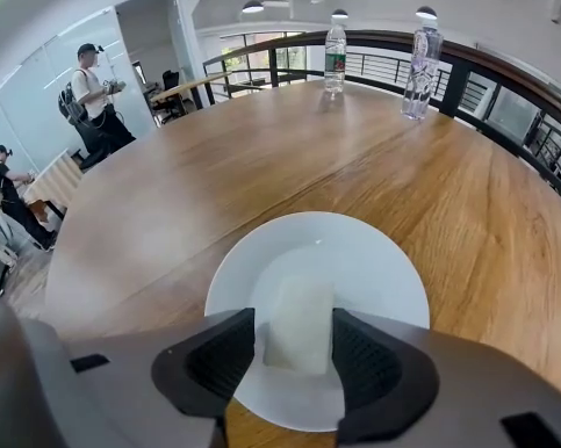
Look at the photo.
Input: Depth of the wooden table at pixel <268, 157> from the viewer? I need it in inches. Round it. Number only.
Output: 9
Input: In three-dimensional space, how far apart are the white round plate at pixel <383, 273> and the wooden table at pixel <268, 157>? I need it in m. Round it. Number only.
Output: 0.20
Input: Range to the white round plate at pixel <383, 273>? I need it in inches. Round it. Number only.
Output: 4
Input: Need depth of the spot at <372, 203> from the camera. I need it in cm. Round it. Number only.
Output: 16
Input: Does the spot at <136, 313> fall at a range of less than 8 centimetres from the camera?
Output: no
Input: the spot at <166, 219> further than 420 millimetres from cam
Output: no
